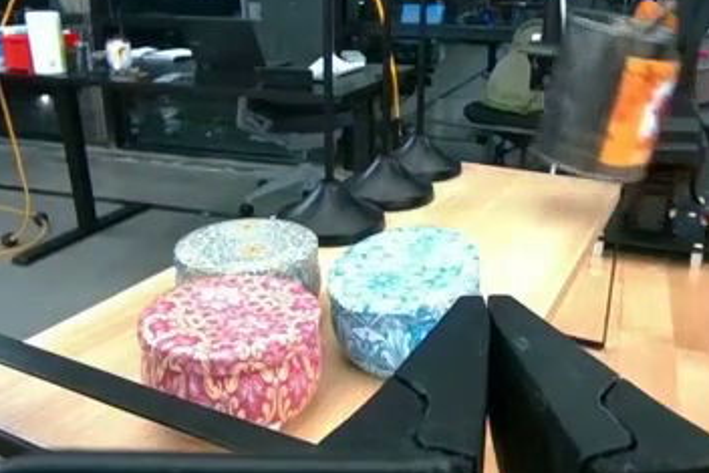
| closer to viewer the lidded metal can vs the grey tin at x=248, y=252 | the grey tin |
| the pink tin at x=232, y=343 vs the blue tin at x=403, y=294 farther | the blue tin |
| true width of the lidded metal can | 7.7 centimetres |
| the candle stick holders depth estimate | 40.0 centimetres |
